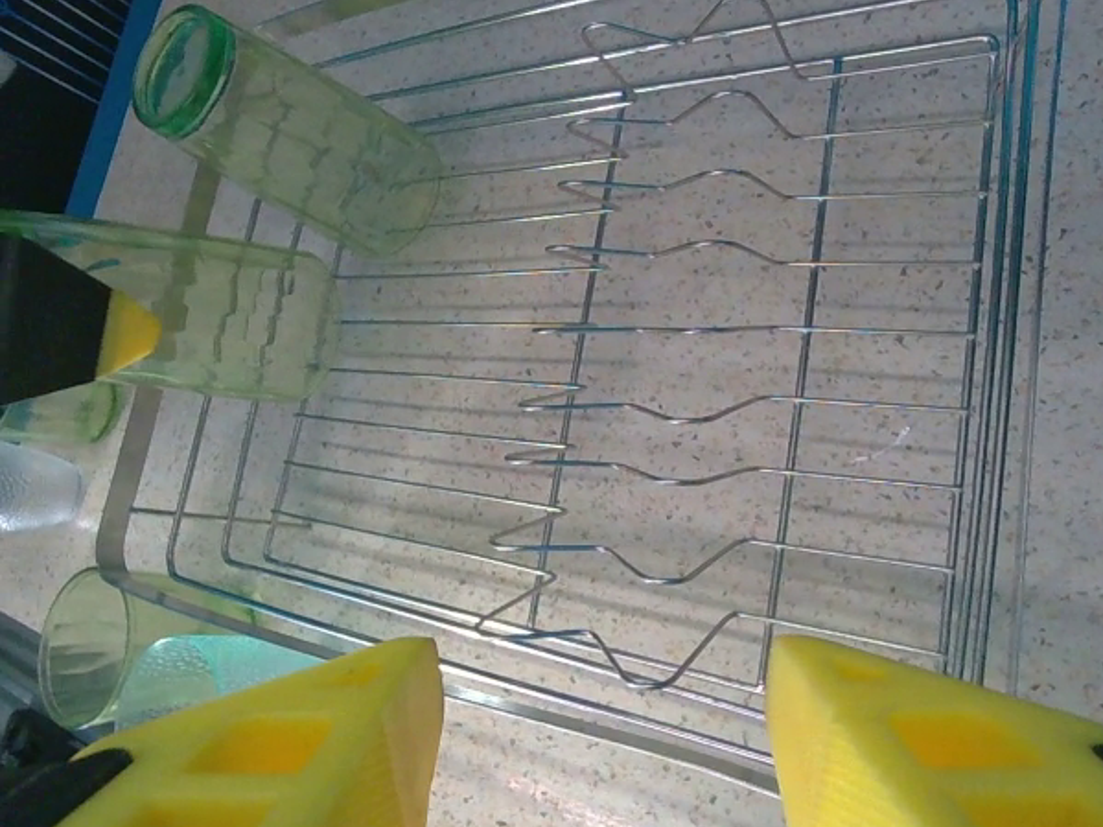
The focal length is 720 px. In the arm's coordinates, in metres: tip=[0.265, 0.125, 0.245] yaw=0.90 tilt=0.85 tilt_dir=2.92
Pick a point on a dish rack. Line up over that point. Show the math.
Dish rack: pixel (682, 402)
Where the gripper would land: (857, 630)
Error right in the picture ≈ -0.070 m
Error up in the picture ≈ 0.108 m
Picture right, in the arm's axes = (cos(yaw), sin(yaw)) = (cos(0.90), sin(0.90)) = (0.622, 0.783)
Picture up, in the arm's axes = (-sin(yaw), cos(yaw)) = (-0.783, 0.622)
Move = error right × picture right + error up × picture up = -0.070 × (0.622, 0.783) + 0.108 × (-0.783, 0.622) = (-0.128, 0.012) m
Target = tip + move = (0.265, 0.125) + (-0.128, 0.012) = (0.137, 0.137) m
Length of the move = √((-0.128)² + 0.012²) = 0.129 m
Already lined up (within 0.02 m)? 0.129 ≥ 0.02, so no
